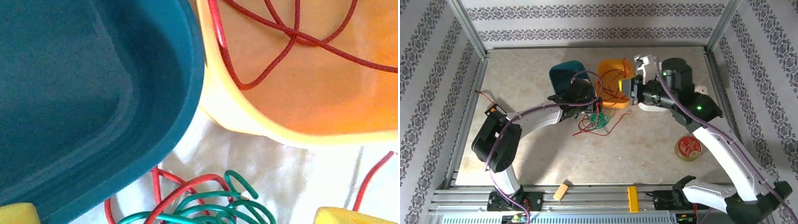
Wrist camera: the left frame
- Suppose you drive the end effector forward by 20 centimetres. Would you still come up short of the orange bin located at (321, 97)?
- no
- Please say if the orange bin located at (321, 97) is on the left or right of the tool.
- right
